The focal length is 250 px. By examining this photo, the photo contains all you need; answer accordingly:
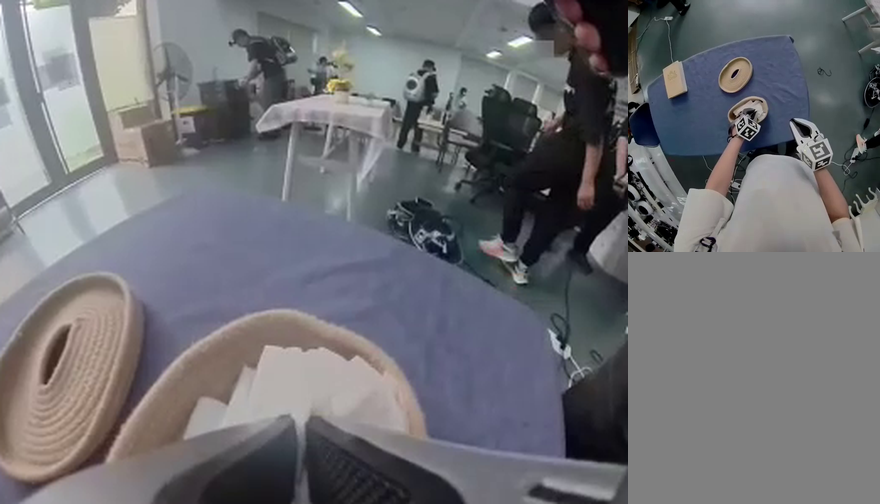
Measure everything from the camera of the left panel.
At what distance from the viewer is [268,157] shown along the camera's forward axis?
3.11 m

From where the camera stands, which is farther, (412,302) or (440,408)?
(412,302)

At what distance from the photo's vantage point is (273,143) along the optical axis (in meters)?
3.59

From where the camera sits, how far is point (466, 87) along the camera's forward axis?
4.03 meters

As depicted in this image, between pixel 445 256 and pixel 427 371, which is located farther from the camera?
pixel 445 256

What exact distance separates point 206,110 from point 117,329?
3952 millimetres

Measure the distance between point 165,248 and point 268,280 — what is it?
0.17 metres

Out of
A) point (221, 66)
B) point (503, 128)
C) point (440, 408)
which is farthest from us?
point (221, 66)

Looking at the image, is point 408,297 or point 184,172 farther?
point 184,172

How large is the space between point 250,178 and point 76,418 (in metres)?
2.64

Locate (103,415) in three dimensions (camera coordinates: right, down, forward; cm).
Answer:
(-16.5, 12.2, 13.5)

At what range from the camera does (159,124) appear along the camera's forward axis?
2717mm

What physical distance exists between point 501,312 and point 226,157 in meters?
3.34

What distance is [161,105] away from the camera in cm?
324.3

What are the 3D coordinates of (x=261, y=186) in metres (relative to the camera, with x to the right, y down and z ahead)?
(-0.494, -0.640, 2.415)

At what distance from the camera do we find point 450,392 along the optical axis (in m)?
0.19

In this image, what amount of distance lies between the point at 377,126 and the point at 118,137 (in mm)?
3353

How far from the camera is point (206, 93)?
341.8 cm

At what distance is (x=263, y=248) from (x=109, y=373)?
230 mm

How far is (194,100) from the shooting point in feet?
11.34

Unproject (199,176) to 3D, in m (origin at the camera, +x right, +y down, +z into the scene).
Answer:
(-1.207, -0.841, 2.569)

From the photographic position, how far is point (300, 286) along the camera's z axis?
28.5cm

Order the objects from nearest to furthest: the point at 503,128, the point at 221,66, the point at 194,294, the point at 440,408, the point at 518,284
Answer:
1. the point at 440,408
2. the point at 194,294
3. the point at 518,284
4. the point at 503,128
5. the point at 221,66
